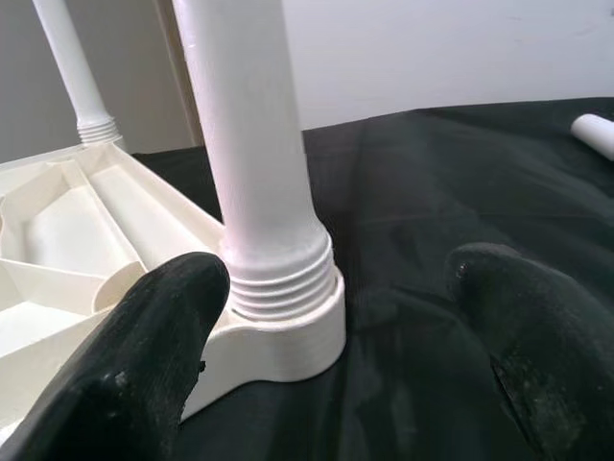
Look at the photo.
<question>What is the depth value of the point at (182, 283)? Give it in inches. Answer in JSON.</question>
<answer>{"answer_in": 3.1}</answer>
<question>Tell me the distance from the viewpoint to the point at (164, 415). Give it in inches. Answer in JSON.</question>
<answer>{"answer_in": 2.6}</answer>
<question>Give the depth of the point at (501, 368) relative to the camera. Give it in inches. Answer in JSON.</question>
<answer>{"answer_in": 3.1}</answer>
